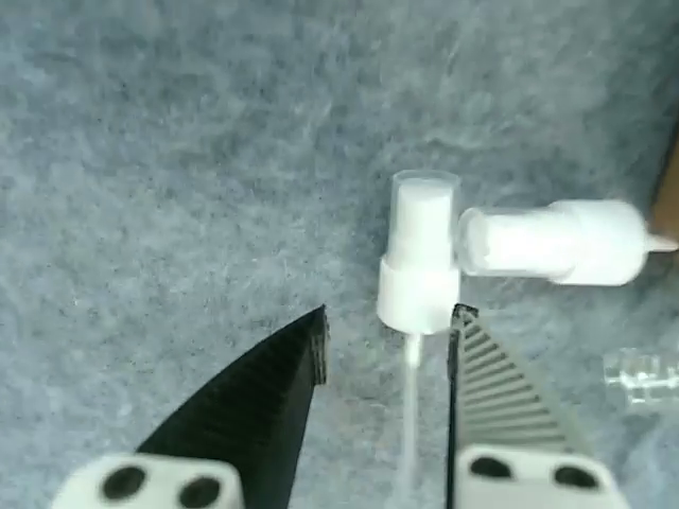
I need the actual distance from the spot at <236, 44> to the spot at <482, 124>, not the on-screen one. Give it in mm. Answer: The estimated distance from the spot at <482, 124> to the spot at <236, 44> is 66 mm.
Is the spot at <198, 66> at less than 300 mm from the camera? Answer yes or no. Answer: yes
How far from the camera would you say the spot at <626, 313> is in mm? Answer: From the lens, the spot at <626, 313> is about 147 mm away.
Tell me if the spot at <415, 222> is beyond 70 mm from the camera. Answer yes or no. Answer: yes
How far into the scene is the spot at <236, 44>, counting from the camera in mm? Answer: From where the picture was taken, the spot at <236, 44> is about 120 mm away.
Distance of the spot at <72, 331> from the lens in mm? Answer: The depth of the spot at <72, 331> is 165 mm.
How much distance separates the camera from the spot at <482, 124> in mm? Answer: The spot at <482, 124> lies at roughly 124 mm from the camera.
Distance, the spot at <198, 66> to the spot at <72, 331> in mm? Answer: From the spot at <198, 66> to the spot at <72, 331> it is 102 mm.
